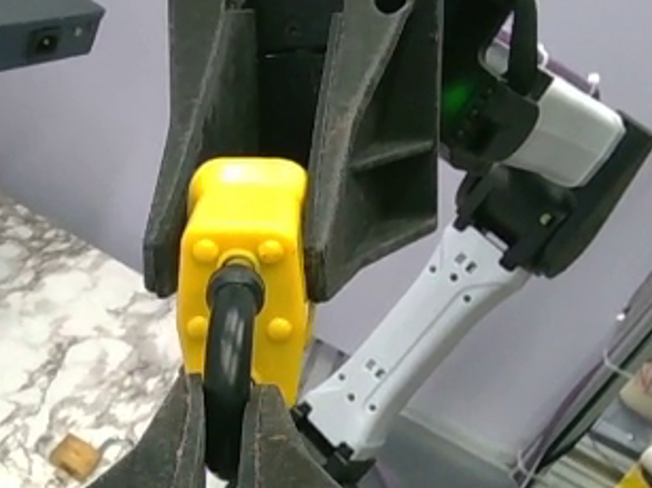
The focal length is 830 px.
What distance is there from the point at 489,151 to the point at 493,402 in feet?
2.11

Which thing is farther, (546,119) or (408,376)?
(408,376)

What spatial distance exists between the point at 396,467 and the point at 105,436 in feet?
1.05

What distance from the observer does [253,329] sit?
0.15m

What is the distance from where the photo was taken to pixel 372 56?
0.20m

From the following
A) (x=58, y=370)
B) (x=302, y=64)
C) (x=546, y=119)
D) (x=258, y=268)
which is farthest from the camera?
(x=58, y=370)

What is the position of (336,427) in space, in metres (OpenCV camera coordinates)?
(0.008, 0.142, 0.637)

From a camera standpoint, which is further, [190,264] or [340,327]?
[340,327]

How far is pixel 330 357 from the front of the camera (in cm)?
98.7

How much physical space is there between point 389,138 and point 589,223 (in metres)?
0.40

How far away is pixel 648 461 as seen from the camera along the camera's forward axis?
1006mm

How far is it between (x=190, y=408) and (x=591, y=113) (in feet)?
1.46

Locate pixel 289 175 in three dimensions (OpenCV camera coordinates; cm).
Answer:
(-0.8, -1.5, 18.3)

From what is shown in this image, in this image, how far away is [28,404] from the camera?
728 millimetres

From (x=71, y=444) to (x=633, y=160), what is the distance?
50.1cm

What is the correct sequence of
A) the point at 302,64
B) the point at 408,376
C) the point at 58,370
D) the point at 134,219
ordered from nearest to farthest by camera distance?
the point at 302,64 → the point at 408,376 → the point at 58,370 → the point at 134,219

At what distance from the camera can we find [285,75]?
24.3 centimetres

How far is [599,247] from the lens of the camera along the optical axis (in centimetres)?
86.6

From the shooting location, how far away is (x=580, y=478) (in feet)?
3.36

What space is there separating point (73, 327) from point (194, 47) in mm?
675

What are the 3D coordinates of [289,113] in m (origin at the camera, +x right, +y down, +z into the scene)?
(-0.011, -0.038, 0.245)

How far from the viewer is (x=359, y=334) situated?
98.9cm

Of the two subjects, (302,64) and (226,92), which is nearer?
(226,92)
